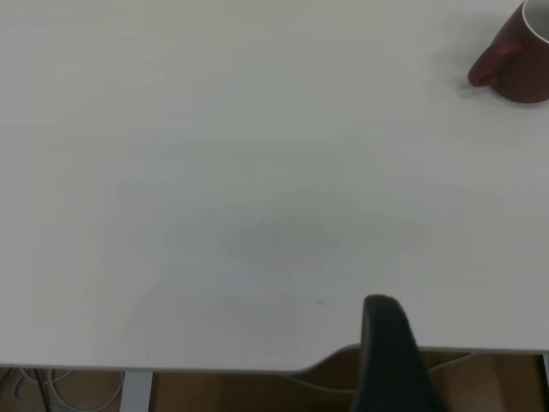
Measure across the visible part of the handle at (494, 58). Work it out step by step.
True size ≈ 5.9 cm
Edges: (473, 84), (510, 41)
Size in the image = √((510 - 473)² + (84 - 41)²) = 57 px
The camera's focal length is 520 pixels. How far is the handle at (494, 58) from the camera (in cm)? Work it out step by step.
Depth = focal length · true size / size in the image = 520 · 5.9 / 57 = 53.8 cm
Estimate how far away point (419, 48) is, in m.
0.625
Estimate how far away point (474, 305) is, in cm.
49.0
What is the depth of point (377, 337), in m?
0.102
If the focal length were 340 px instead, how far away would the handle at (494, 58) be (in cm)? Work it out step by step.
Depth = focal length · true size / size in the image = 340 · 5.9 / 57 = 35.2 cm
